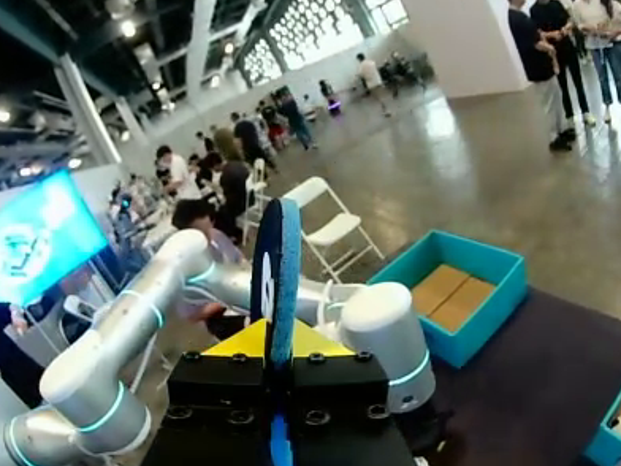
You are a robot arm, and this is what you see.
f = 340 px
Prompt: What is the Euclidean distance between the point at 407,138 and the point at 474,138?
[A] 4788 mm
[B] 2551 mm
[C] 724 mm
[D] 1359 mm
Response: D

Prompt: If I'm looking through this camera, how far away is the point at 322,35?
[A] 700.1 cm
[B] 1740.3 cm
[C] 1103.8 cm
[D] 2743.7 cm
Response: A

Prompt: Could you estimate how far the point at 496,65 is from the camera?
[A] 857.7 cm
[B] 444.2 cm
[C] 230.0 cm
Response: B

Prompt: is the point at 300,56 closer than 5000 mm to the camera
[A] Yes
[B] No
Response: B

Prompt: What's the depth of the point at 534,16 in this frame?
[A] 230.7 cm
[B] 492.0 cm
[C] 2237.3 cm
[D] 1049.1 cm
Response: A

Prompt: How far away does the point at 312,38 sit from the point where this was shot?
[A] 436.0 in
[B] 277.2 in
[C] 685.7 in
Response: B

